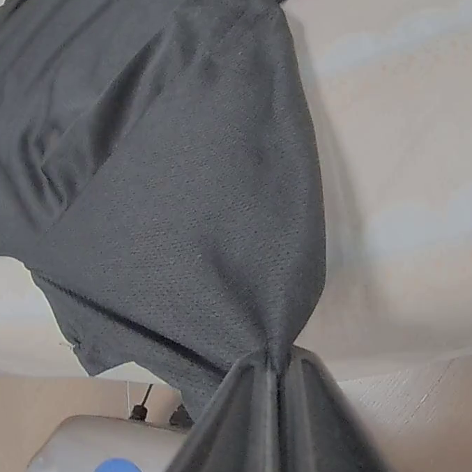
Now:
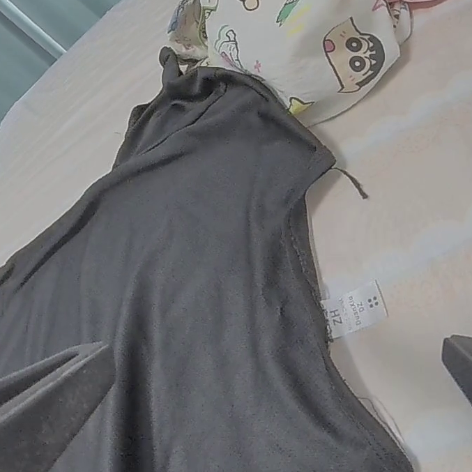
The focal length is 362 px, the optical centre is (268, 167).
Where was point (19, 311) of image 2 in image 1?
[13, 27]
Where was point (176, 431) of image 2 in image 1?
out of view
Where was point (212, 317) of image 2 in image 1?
out of view
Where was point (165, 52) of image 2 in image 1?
out of view
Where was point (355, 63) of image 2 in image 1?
out of view
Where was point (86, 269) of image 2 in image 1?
out of view
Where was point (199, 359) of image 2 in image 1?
out of view
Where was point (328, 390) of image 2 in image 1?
out of view
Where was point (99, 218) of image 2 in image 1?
out of view
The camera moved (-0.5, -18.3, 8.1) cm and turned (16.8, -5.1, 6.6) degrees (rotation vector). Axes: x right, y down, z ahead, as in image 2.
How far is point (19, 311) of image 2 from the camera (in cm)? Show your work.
Same point in image 1: (13, 27)
Lens distortion: too large to triangulate
Depth by eye ≈ 34.5 cm
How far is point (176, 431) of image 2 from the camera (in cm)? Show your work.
Same point in image 1: out of view, so can't triangulate
Depth by eye ≈ 17.1 cm
